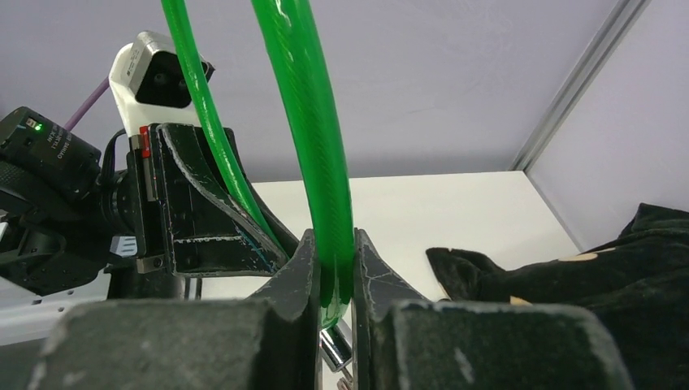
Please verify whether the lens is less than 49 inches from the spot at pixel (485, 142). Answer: Yes
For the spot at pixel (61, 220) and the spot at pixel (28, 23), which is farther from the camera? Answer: The spot at pixel (28, 23)
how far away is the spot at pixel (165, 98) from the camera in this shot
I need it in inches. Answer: 9.4 inches
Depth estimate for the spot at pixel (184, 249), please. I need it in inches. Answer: 8.7 inches
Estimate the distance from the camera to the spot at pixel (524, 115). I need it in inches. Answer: 29.2 inches
